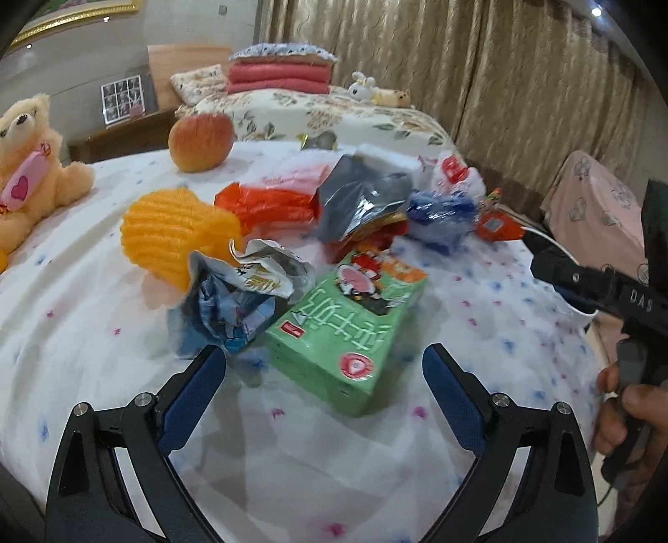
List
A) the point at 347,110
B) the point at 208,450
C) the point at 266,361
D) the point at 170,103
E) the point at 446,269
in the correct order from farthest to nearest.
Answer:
the point at 170,103
the point at 347,110
the point at 446,269
the point at 266,361
the point at 208,450

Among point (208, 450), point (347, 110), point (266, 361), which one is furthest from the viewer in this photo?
point (347, 110)

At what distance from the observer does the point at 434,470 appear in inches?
3.30

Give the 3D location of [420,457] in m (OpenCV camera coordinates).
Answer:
(0.045, 0.083, 0.089)

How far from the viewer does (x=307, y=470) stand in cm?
8.4

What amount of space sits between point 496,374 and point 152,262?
0.711ft

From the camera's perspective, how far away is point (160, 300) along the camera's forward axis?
0.139m

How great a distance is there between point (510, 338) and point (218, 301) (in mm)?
185

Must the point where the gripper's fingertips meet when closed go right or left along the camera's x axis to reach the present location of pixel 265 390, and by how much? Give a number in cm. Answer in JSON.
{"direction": "left", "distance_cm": 2.6}

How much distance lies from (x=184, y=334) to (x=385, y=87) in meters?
2.144

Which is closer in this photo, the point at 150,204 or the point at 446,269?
the point at 150,204

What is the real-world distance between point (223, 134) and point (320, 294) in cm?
27.0

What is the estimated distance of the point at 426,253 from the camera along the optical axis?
20.5 centimetres

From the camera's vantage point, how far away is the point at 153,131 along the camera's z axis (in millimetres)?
908

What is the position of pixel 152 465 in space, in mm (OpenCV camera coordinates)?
(-41, 46, 39)

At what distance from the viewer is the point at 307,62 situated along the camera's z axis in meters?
1.029

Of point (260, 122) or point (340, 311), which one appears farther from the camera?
point (260, 122)

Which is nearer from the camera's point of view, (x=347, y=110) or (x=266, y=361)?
(x=266, y=361)

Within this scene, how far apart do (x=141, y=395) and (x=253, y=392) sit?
5.4 cm

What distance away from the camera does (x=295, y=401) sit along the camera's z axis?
0.354 ft

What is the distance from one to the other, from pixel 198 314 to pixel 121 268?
11.1 centimetres

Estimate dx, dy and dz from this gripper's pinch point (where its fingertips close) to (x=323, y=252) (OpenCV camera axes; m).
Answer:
(0.002, -0.051, 0.058)

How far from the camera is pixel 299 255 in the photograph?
18.3 cm

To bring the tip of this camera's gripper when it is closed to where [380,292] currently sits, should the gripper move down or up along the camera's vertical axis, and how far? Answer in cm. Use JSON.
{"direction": "up", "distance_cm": 2.6}

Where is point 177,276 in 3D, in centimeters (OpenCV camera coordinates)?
(-7.9, 0.1, 12.5)

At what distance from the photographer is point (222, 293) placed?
0.346 ft

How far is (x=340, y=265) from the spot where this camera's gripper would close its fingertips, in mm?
41
